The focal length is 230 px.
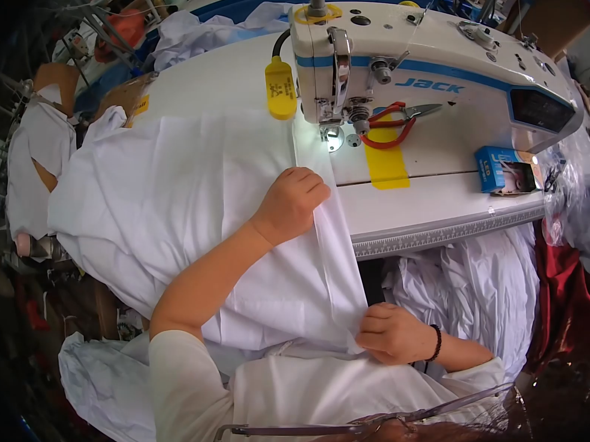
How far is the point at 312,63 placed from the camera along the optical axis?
0.16 metres

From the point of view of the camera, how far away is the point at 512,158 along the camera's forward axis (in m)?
0.27

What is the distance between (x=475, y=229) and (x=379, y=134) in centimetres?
24.2

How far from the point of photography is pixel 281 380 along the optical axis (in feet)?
0.75

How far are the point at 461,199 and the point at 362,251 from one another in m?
0.20

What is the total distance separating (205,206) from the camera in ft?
1.17

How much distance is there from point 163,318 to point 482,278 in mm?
663

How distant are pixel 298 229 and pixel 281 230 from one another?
22 millimetres

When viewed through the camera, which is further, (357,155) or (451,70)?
(357,155)

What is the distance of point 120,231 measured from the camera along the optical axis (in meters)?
0.33

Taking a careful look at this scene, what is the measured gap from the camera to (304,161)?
347 mm

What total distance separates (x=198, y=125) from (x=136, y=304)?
35.1 cm

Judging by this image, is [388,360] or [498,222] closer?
[388,360]

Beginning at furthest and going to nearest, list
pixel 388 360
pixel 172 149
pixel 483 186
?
pixel 172 149 → pixel 483 186 → pixel 388 360

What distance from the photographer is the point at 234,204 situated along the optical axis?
1.150ft

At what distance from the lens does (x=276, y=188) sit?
0.997 ft

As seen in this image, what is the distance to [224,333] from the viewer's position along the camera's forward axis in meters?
0.36

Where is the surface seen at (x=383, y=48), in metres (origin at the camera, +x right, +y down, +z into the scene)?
(0.067, -0.139, 0.135)

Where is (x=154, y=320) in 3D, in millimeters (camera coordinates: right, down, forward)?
(-201, 139, 258)

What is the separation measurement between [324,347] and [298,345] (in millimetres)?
48

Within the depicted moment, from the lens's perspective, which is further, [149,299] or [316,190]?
[149,299]

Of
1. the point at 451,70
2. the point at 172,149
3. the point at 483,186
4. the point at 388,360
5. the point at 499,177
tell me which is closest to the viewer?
the point at 451,70

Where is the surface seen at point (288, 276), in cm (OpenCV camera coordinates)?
(-1.0, 8.3, 33.5)
